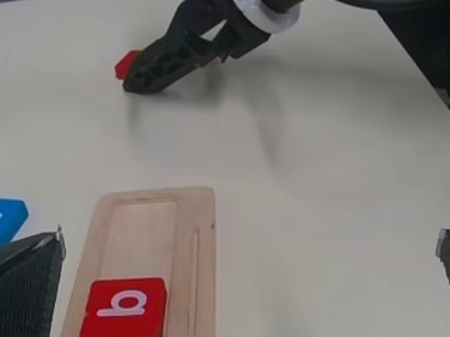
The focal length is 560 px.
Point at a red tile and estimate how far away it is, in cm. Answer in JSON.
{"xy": [125, 309], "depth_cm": 23.6}
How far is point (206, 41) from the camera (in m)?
0.369
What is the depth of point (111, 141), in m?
0.365
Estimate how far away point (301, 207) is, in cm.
29.3
